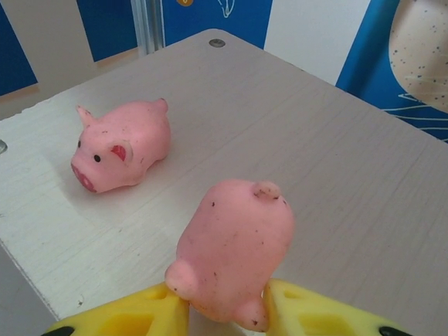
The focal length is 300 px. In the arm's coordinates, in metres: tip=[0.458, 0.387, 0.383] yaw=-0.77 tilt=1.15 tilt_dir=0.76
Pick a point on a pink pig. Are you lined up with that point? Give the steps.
Pink pig: at (234, 247)
Where the gripper would land if lowered straight down: (225, 293)
Gap right in the image ~ 0.000 m
Gap up in the image ~ 0.003 m
Image right, in the arm's axes = (cos(yaw), sin(yaw)) = (cos(-0.77), sin(-0.77)) = (0.718, -0.696)
Image up, in the arm's axes = (-sin(yaw), cos(yaw)) = (0.696, 0.718)
Move = gap right * image right + gap up * image up = 0.000 * (0.718, -0.696) + 0.003 * (0.696, 0.718) = (0.002, 0.002) m
Goal = tip + move = (0.458, 0.387) + (0.002, 0.002) = (0.460, 0.389) m
Length of the move = sqrt(0.002**2 + 0.002**2) = 0.003 m
Lined up (within 0.02 m)? 0.003 < 0.02, so yes
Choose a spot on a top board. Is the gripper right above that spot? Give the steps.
Top board: at (339, 186)
Where the gripper would land if lowered straight down: (225, 293)
Gap right in the image ~ 0.055 m
Gap up in the image ~ 0.059 m
Image right, in the arm's axes = (cos(yaw), sin(yaw)) = (cos(-0.77), sin(-0.77)) = (0.718, -0.696)
Image up, in the arm's axes = (-sin(yaw), cos(yaw)) = (0.696, 0.718)
Move = gap right * image right + gap up * image up = 0.055 * (0.718, -0.696) + 0.059 * (0.696, 0.718) = (0.081, 0.004) m
Goal = tip + move = (0.458, 0.387) + (0.081, 0.004) = (0.539, 0.391) m
Length of the move = sqrt(0.081**2 + 0.004**2) = 0.081 m
Lined up (within 0.02 m)? 0.081 >= 0.02, so no
